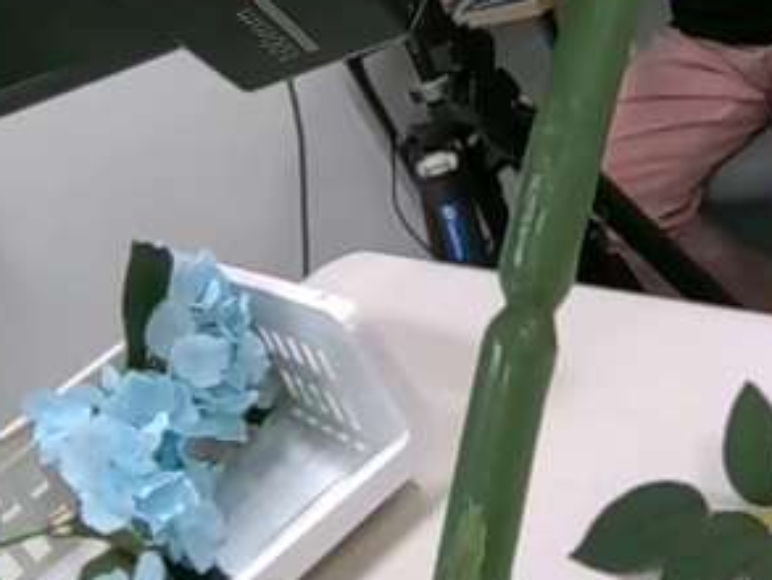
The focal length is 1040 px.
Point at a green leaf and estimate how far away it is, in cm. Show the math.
Location: (754, 444)
Edges: (754, 386), (754, 504)
Apparent size = 504 − 386 = 118 px
True size ≈ 5.6 cm
Distance from the camera = focal length × true size ÷ apparent size = 1040 × 5.6 ÷ 118 = 49.4 cm
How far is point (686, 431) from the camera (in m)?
0.55
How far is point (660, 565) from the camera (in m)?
0.48
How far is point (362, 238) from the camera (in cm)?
260.3
